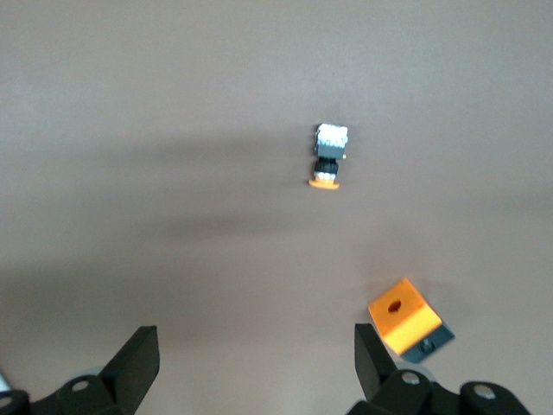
Do you think the spot at pixel (133, 57) or the spot at pixel (473, 258) is closer to the camera?
(a) the spot at pixel (473, 258) (b) the spot at pixel (133, 57)
=> b
Estimate depth: the spot at pixel (188, 60).
(a) 40 cm (b) 84 cm
=> a
Checking: how far is the spot at pixel (120, 125) from my camera right now?
(a) 42 cm (b) 24 cm
=> a
How much distance separates the camera from the spot at pixel (240, 185)?
(a) 73 cm (b) 44 cm
=> b
